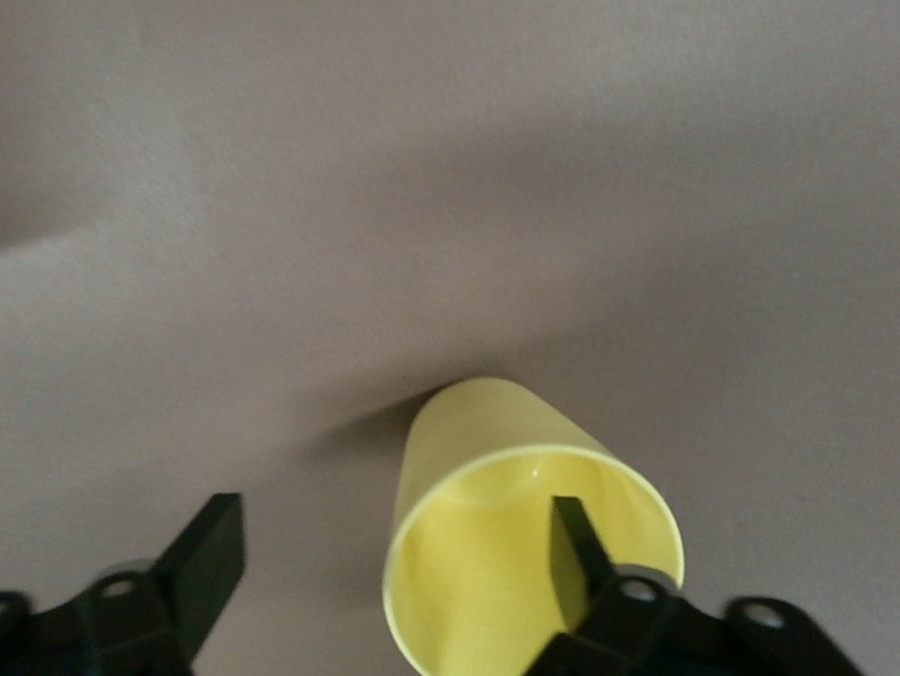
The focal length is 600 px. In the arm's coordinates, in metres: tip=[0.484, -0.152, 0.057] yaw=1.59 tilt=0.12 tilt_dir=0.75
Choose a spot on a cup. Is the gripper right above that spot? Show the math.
Cup: pixel (473, 554)
Going straight down, the gripper lands at: (395, 538)
Offset right in the image ≈ 0.027 m
Offset up in the image ≈ -0.034 m
Image right, in the arm's axes = (cos(yaw), sin(yaw)) = (cos(1.59), sin(1.59)) = (-0.019, 1.000)
Image up, in the arm's axes = (-sin(yaw), cos(yaw)) = (-1.000, -0.019)
Move = offset right × image right + offset up × image up = 0.027 × (-0.019, 1.000) + (-0.034) × (-1.000, -0.019) = (0.033, 0.028) m
Target = tip + move = (0.484, -0.152) + (0.033, 0.028) = (0.517, -0.124) m
Distance to move = √(0.033² + 0.028²) = 0.043 m
Lined up (within 0.02 m)? 0.043 ≥ 0.02, so no
